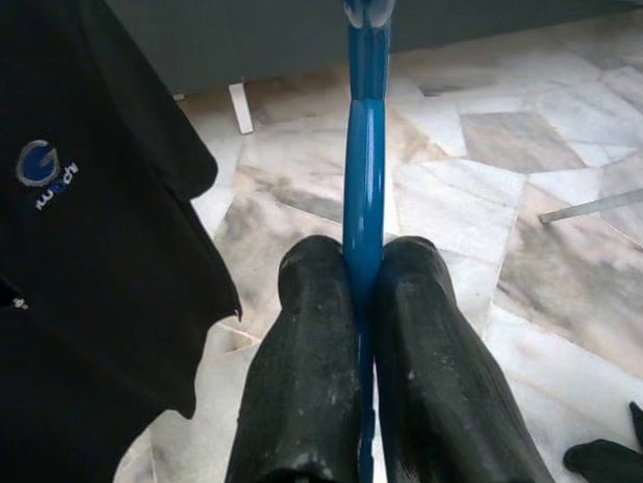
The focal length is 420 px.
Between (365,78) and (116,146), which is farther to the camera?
(116,146)

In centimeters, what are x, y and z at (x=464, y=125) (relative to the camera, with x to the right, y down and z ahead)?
(39.8, -32.2, 117.2)

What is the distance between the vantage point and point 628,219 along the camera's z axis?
3.113 ft

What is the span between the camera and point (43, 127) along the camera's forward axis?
311 mm

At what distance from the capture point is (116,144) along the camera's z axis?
36.7 centimetres

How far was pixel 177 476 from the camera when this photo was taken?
0.691 meters

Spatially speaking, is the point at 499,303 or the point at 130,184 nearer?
the point at 130,184

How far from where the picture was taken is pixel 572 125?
1147 mm

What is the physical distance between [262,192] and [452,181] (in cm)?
47.4

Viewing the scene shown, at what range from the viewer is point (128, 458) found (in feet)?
2.329

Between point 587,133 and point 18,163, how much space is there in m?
1.266

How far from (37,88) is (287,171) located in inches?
31.91

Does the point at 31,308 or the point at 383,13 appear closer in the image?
the point at 383,13

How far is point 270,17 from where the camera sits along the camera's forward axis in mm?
900

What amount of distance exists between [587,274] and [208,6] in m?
0.959

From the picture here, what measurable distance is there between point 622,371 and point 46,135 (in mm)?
920

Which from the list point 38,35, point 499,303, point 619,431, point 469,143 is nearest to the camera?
point 38,35

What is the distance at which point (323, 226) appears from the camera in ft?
3.228

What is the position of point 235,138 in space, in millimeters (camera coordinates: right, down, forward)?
(-241, -288, 1187)

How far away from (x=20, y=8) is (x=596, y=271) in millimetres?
1002

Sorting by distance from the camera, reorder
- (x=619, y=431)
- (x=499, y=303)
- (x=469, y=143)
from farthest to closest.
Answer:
(x=469, y=143) > (x=499, y=303) > (x=619, y=431)

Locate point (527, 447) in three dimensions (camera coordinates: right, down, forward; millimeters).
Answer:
(32, 32, 64)

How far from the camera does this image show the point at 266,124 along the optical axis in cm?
121.9
